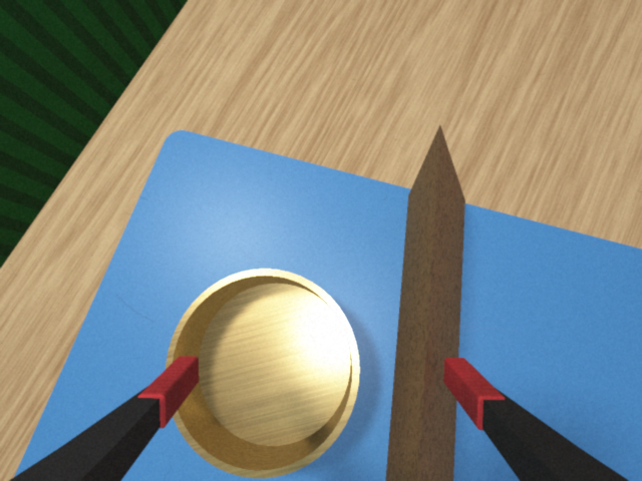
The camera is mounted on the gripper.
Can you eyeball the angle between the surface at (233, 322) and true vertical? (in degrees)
90
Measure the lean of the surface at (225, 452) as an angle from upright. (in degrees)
1
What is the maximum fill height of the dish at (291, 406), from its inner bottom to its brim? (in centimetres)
2.8
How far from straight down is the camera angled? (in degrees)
14
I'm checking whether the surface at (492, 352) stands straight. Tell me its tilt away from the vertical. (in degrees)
90
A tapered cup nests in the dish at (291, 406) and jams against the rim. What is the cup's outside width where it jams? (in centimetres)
8.7
